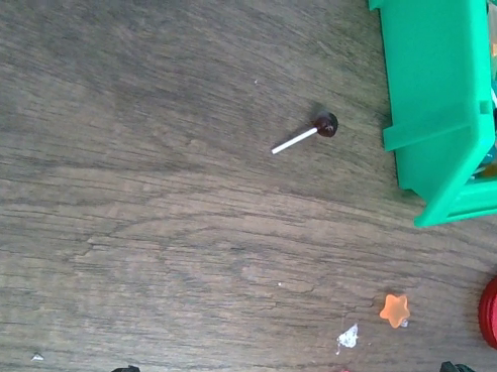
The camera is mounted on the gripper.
Do you think the orange star is too wide for the gripper fingers if they open to 0.05 metres? Return a boolean.
=> False
With the gripper camera fixed, should the orange star be shifted right or left to centre it horizontally?
=> Left
